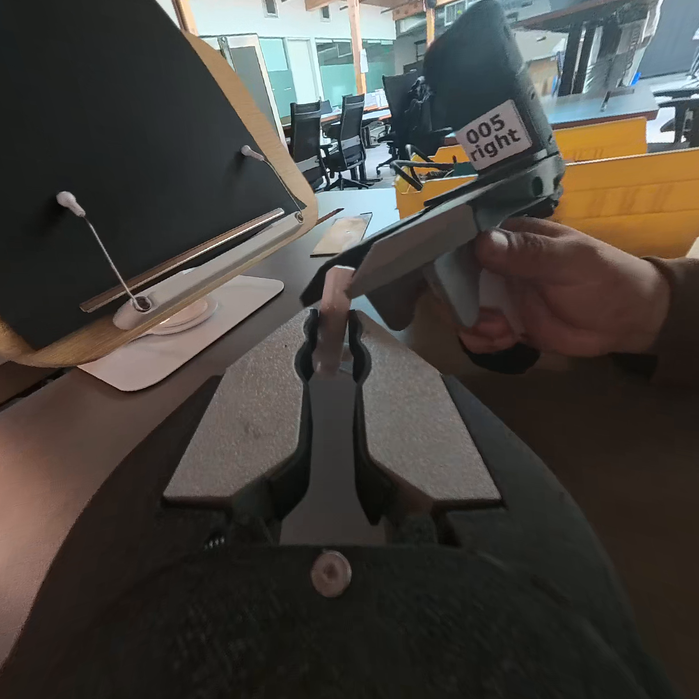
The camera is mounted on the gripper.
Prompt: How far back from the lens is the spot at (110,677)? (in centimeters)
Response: Maybe 4.0 cm.

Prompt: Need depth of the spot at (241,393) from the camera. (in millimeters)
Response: It's about 88 mm away.

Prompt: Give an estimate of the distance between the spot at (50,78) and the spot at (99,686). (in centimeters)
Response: The distance is about 36.8 cm.

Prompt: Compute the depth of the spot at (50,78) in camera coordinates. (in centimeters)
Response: It's about 23.3 cm away.

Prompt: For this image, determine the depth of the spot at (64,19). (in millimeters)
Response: The camera is 253 mm from the spot at (64,19).

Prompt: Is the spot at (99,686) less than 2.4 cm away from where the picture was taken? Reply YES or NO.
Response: NO

